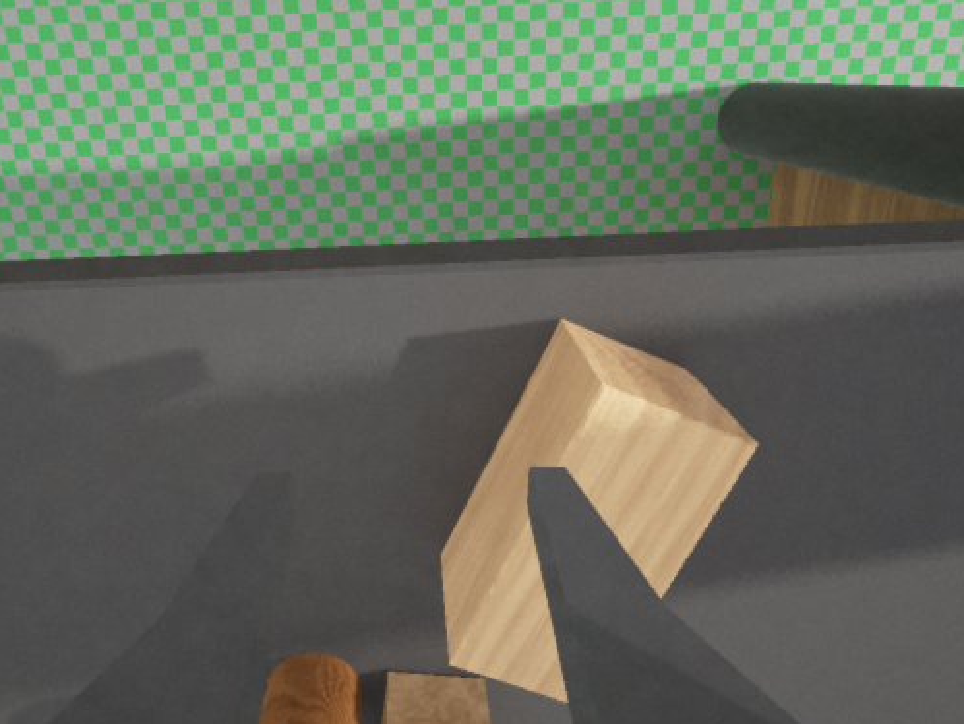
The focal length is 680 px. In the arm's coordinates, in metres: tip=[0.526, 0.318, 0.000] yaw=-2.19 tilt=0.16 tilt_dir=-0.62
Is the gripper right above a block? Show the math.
Block: pixel (624, 463)
Going straight down, the gripper lands at: (408, 328)
Offset right in the image: about 0.051 m
Offset up in the image: about -0.019 m
Image right, in the arm's axes = (cos(yaw), sin(yaw)) = (cos(-2.19), sin(-2.19)) = (-0.580, -0.814)
Image up, in the arm's axes = (-sin(yaw), cos(yaw)) = (0.814, -0.580)
Move = offset right * image right + offset up * image up = 0.051 * (-0.580, -0.814) + (-0.019) * (0.814, -0.580) = (-0.045, -0.030) m
Goal = tip + move = (0.526, 0.318) + (-0.045, -0.030) = (0.481, 0.288) m
Length of the move = sqrt((-0.045)^2 + (-0.030)^2) = 0.054 m
Lined up (within 0.02 m)? 0.054 >= 0.02, so no
